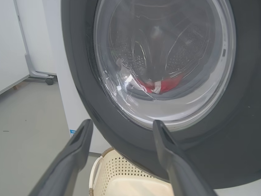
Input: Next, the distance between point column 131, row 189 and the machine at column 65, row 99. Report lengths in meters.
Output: 0.392m
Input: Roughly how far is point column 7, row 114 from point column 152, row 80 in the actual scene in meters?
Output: 0.909m
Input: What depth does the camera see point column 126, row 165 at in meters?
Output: 0.529m
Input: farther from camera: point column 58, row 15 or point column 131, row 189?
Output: point column 131, row 189
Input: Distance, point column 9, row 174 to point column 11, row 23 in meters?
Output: 0.967m
